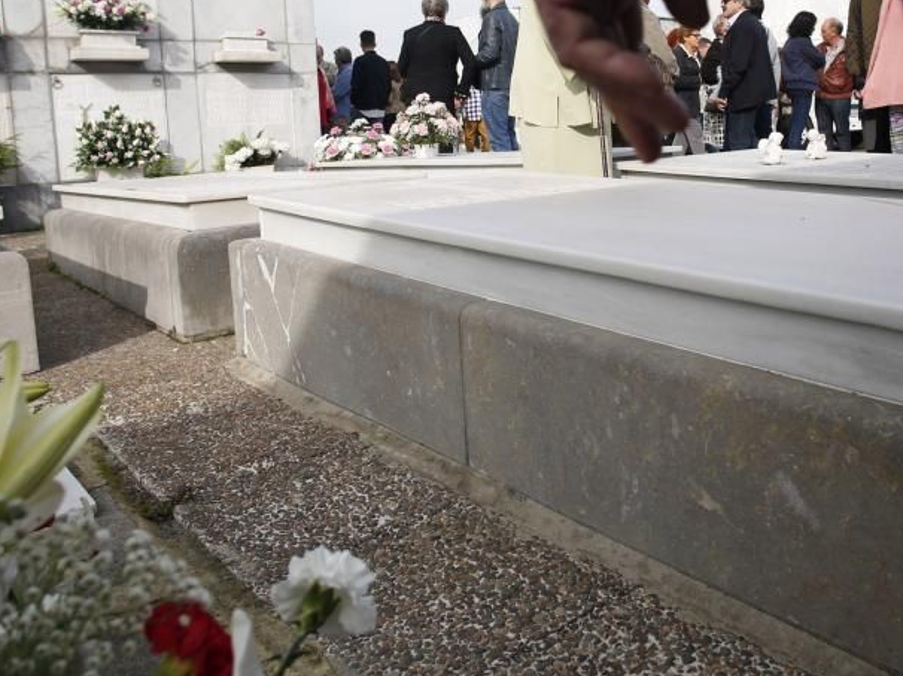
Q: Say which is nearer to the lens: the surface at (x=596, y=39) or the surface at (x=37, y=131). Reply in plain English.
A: The nearer one is the surface at (x=596, y=39).
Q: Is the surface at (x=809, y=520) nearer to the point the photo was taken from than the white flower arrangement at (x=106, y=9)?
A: Yes
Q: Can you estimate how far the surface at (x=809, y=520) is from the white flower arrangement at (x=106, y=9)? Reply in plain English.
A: Somewhere around 14.8 feet.
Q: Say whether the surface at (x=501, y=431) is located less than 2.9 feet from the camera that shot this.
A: No
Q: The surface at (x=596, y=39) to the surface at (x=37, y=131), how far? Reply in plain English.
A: About 15.2 feet apart.
